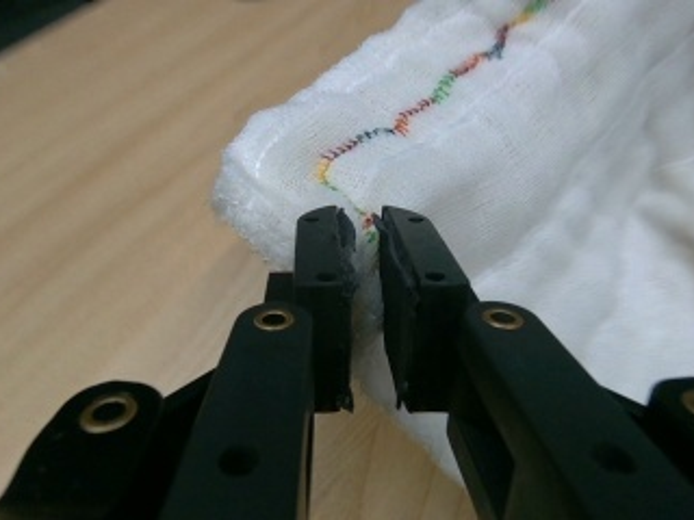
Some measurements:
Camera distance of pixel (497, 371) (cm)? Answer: About 6.1 cm
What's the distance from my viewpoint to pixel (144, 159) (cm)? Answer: About 22.7 cm
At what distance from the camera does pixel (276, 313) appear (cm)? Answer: About 7.3 cm
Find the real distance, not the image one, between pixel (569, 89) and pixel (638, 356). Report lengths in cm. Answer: About 9.0 cm
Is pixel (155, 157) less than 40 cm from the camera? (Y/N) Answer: Y
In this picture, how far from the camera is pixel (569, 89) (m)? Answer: About 0.156 m
